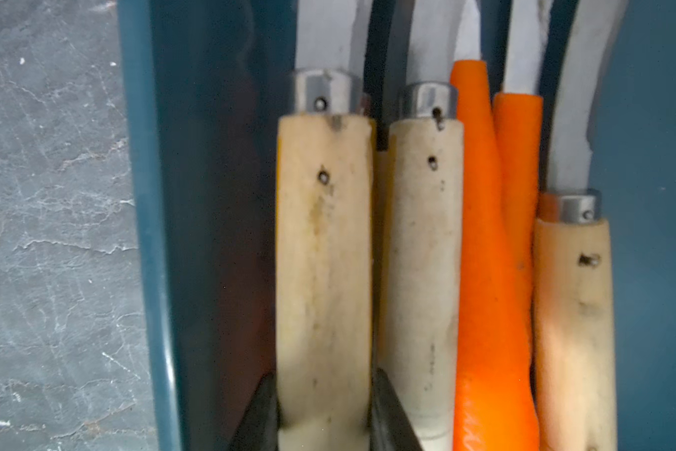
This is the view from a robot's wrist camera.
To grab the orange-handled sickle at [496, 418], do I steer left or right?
right
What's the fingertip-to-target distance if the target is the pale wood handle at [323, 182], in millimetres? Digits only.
61
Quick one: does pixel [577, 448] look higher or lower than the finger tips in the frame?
lower
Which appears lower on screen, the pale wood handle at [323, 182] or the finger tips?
the finger tips
